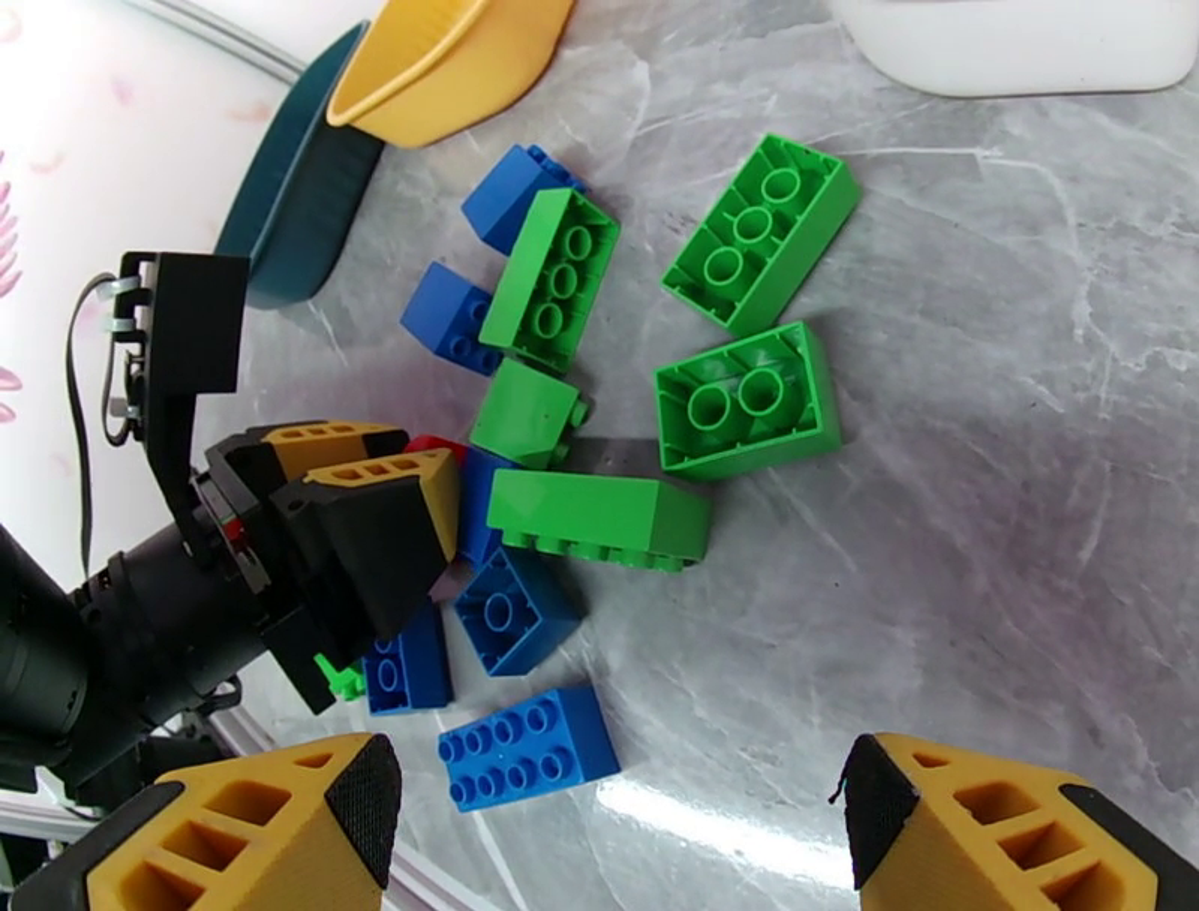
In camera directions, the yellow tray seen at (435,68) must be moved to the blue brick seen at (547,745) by 7.0 cm right, 28.8 cm down and 8.1 cm back.
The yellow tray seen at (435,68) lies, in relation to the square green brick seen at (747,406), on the left side of it in the image.
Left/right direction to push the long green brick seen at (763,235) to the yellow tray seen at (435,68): left.
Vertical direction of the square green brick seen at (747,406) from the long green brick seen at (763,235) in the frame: down
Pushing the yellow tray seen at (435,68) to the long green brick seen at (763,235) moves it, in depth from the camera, closer
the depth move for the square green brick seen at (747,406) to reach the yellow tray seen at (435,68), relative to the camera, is farther
